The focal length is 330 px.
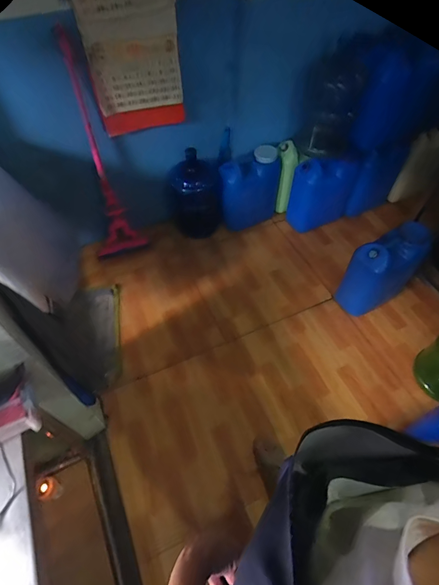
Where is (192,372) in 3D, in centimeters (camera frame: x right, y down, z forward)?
(-11.3, 33.2, 137.0)

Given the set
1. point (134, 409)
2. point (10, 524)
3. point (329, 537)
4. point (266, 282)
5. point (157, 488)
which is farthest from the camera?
point (266, 282)

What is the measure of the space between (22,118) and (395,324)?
1813mm

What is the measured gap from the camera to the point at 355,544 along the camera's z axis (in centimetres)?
22.9

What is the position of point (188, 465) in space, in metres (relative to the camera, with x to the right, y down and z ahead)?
(-0.112, 0.634, 1.203)

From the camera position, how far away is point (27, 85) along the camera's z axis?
119.3 centimetres

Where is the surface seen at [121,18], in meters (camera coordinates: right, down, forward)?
(-0.333, -0.928, 1.114)

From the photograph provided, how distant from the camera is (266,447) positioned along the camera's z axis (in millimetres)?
1207

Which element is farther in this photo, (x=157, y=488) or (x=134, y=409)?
(x=134, y=409)

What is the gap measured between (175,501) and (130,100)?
1521mm

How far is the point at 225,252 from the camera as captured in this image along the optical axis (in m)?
1.758

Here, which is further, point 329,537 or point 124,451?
point 124,451

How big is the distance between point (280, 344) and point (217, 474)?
0.590 meters

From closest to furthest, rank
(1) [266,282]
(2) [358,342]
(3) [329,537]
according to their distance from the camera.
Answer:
1. (3) [329,537]
2. (2) [358,342]
3. (1) [266,282]

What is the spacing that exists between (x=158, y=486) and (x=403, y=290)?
1.321 metres

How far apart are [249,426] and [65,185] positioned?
130.3 cm

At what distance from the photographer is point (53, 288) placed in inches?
45.86

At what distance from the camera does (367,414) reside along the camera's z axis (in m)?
1.340

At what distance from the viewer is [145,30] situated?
115.6cm

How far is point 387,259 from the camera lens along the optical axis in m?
1.275

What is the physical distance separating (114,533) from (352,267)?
1296 millimetres

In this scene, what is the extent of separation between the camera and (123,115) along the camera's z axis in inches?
53.53

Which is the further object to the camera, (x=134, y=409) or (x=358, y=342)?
(x=358, y=342)
